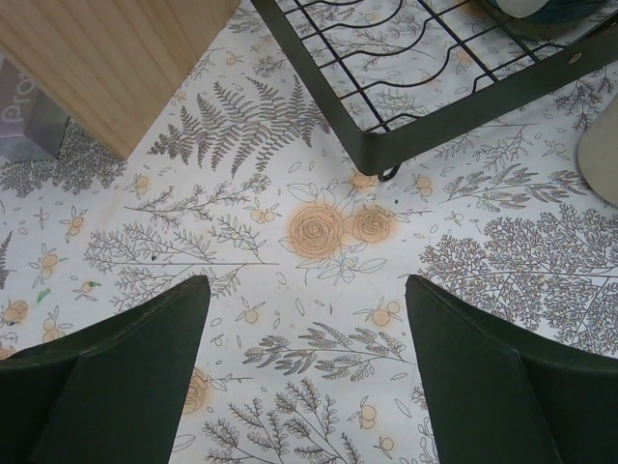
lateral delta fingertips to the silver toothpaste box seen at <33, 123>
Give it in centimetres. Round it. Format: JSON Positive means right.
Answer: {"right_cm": -22}
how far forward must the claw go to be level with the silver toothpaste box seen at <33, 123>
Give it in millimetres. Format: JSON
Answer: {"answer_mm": 185}
